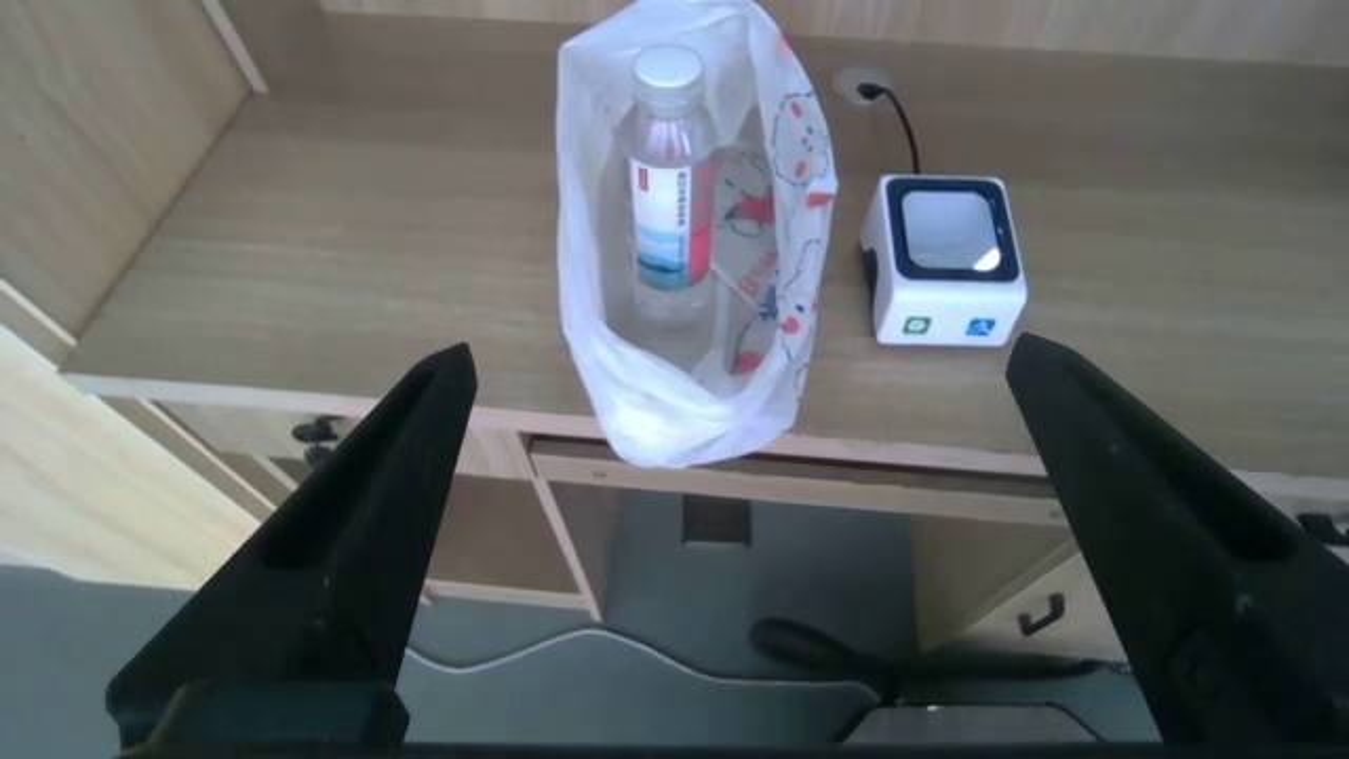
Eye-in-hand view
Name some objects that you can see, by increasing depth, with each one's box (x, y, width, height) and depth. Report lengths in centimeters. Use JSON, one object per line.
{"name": "clear plastic bottle", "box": [618, 44, 99, 285], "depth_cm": 37.4}
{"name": "white plastic bag", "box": [556, 0, 281, 466], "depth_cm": 52.8}

